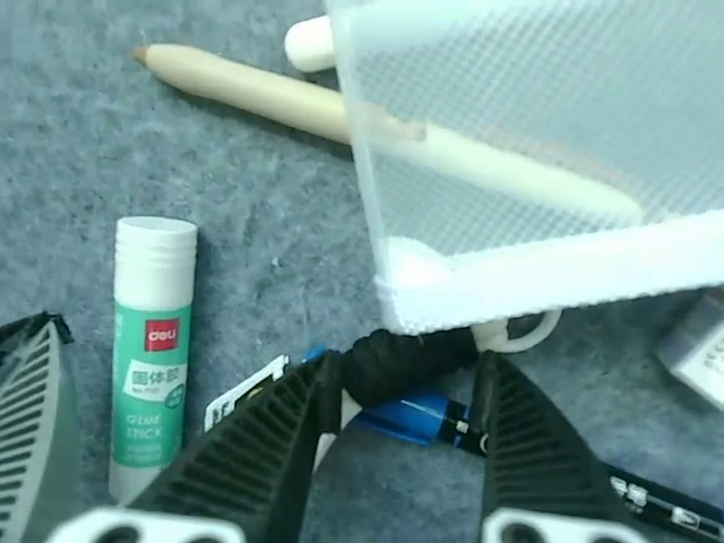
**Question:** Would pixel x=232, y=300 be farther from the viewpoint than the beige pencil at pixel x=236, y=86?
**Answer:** yep

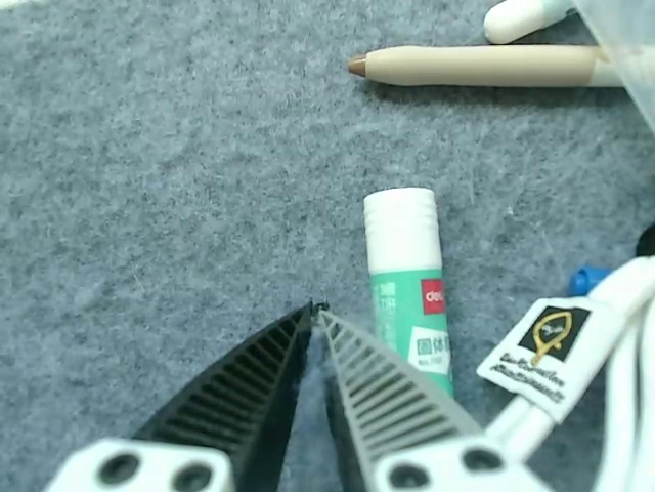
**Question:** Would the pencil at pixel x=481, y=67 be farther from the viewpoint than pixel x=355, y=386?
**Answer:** yep

